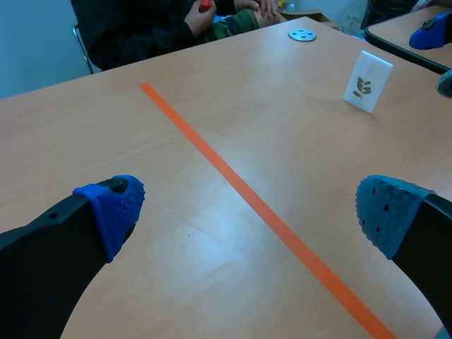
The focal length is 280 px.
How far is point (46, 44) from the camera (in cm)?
91.3
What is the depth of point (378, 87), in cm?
47.7
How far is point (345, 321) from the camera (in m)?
0.279
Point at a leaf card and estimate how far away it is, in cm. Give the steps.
Position in the image: (367, 80)
Endpoints: (355, 106), (378, 57)
Size in pixels = √((378 - 355)² + (106 - 57)²) = 54 px
Physical size ≈ 9.3 cm
Distance from the camera = focal length · physical size / size in pixels = 280 · 9.3 / 54 = 48.2 cm
